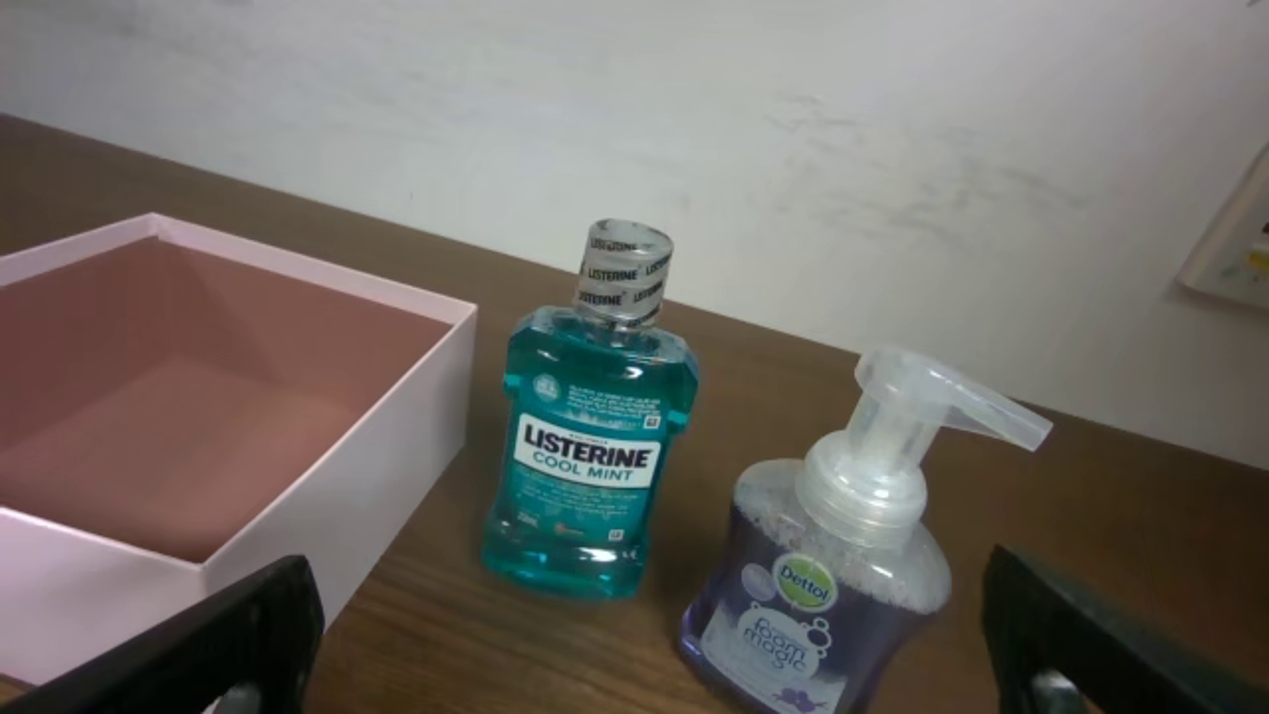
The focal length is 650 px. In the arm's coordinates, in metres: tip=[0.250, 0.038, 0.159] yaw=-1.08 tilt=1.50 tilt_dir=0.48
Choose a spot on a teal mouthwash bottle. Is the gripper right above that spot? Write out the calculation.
Teal mouthwash bottle: pixel (601, 369)
Going straight down, the gripper lands: below the image
Error right in the image ≈ -0.002 m
Error up in the image ≈ 0.141 m
Image right, in the arm's axes = (cos(yaw), sin(yaw)) = (cos(-1.08), sin(-1.08)) = (0.471, -0.882)
Image up, in the arm's axes = (-sin(yaw), cos(yaw)) = (0.882, 0.471)
Move = error right × image right + error up × image up = -0.002 × (0.471, -0.882) + 0.141 × (0.882, 0.471) = (0.123, 0.068) m
Target = tip + move = (0.250, 0.038) + (0.123, 0.068) = (0.373, 0.106) m
Length of the move = √(0.123² + 0.068²) = 0.141 m
Lined up (within 0.02 m)? 0.141 ≥ 0.02, so no
